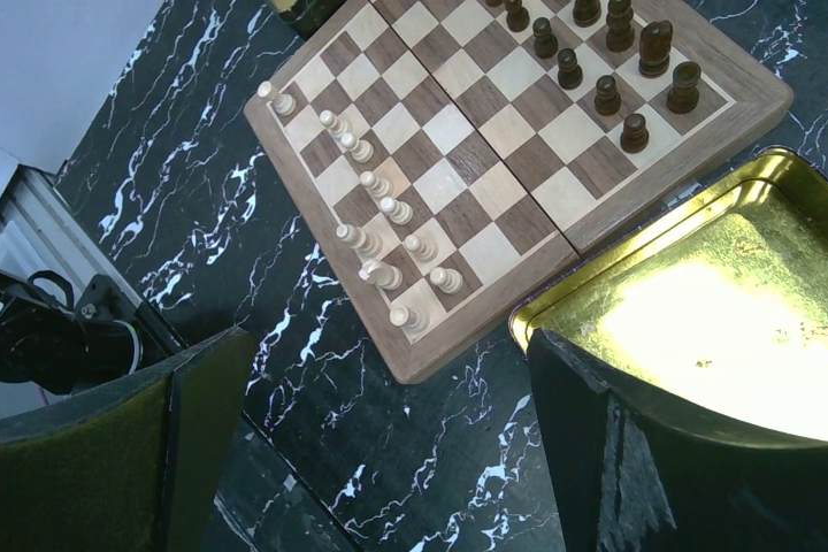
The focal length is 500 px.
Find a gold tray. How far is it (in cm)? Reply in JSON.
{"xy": [735, 305], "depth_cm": 28.1}
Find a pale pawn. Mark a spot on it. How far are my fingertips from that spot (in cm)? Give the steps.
Where the fingertips would meet: at (386, 340), depth ≈ 14.9 cm
Pale pawn: at (284, 104), depth ≈ 41.0 cm
Forward = object depth - fingertip depth = 41.0 - 14.9 = 26.1 cm
Right of the fingertips ≈ -9.8 cm
Down from the fingertips ≈ -16.4 cm
Total distance = √(forward² + right² + down²) = √(26.1² + (-9.8)² + (-16.4)²) = 32.3 cm
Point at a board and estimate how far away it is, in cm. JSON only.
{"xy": [507, 167], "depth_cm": 32.9}
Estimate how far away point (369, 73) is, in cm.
38.9
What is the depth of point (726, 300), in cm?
28.3
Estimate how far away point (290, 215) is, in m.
0.430
